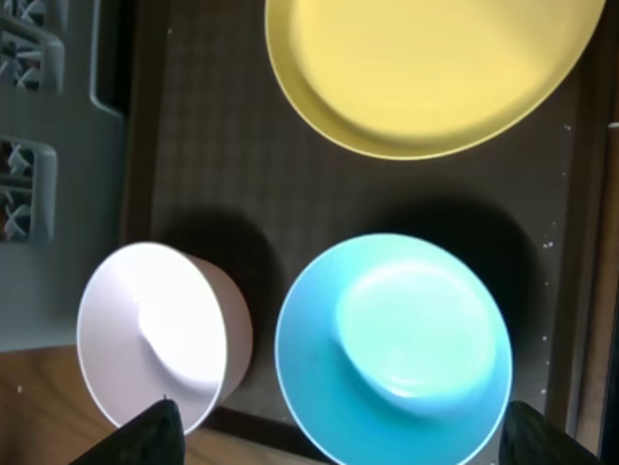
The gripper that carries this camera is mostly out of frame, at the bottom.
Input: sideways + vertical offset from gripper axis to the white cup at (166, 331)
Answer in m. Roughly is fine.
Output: left: 0.12 m, then down: 0.13 m
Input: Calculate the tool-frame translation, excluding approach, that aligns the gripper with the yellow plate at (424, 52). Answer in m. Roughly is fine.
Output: right: 0.05 m, then up: 0.05 m
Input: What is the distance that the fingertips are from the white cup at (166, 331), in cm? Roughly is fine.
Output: ~29 cm
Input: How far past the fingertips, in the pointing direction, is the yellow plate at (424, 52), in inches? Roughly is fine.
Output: ~9 in
